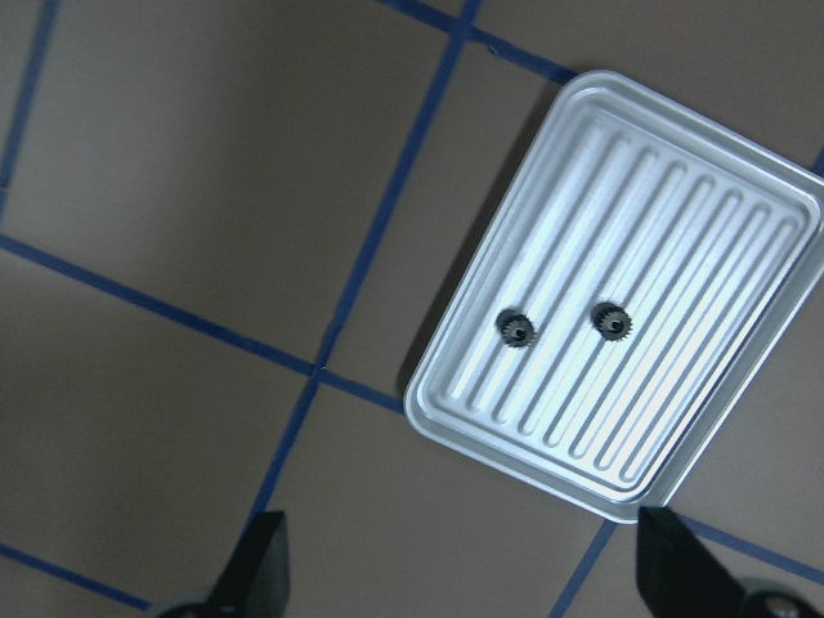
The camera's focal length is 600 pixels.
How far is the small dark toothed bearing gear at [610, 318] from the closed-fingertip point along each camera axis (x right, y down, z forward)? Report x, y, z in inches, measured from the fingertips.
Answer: (4.5, -2.0, 8.9)
